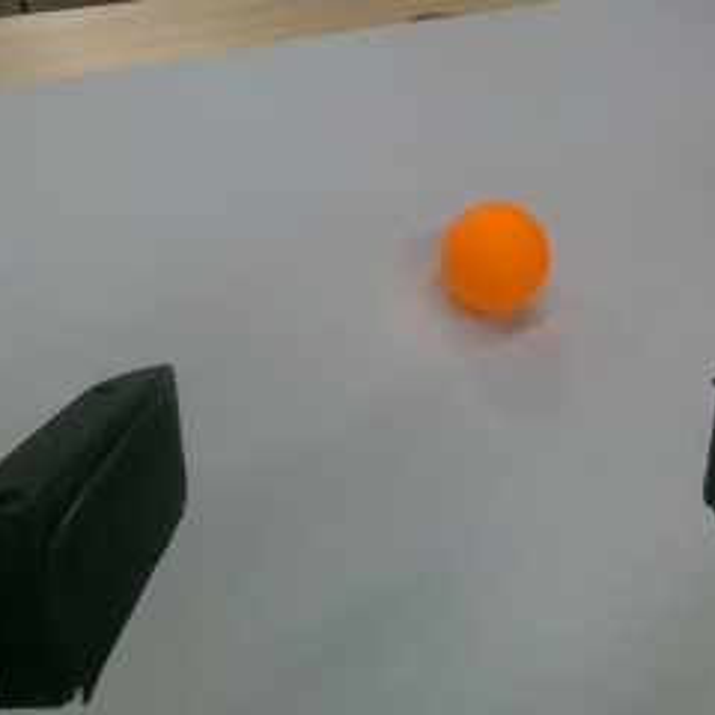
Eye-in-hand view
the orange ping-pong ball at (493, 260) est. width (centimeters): 3.6
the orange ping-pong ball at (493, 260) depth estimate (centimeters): 22.3
